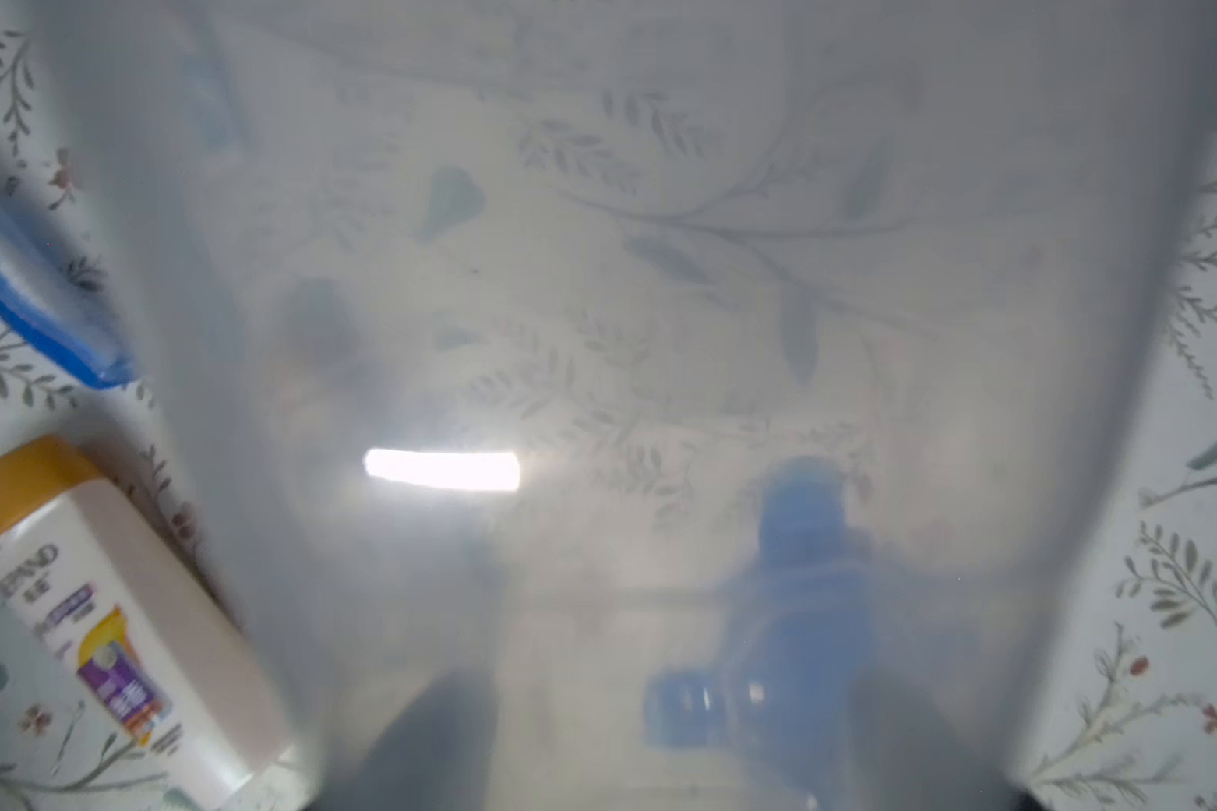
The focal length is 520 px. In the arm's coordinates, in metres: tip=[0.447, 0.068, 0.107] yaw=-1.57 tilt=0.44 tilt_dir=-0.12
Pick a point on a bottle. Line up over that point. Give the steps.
Bottle: at (80, 567)
Spot straight below the gripper: (671, 512)
Error right in the picture ≈ -0.188 m
Error up in the picture ≈ -0.012 m
Picture right, in the arm's axes = (cos(yaw), sin(yaw)) = (cos(-1.57), sin(-1.57)) = (0.001, -1.000)
Picture up, in the arm's axes = (-sin(yaw), cos(yaw)) = (1.000, 0.001)
Move = error right * picture right + error up * picture up = -0.188 * (0.001, -1.000) + (-0.012) * (1.000, 0.001) = (-0.012, 0.188) m
Target = tip + move = (0.447, 0.068) + (-0.012, 0.188) = (0.435, 0.256) m
Length of the move = sqrt((-0.012)^2 + 0.188^2) = 0.188 m
Lined up before moving (within 0.02 m)? 0.188 >= 0.02, so no
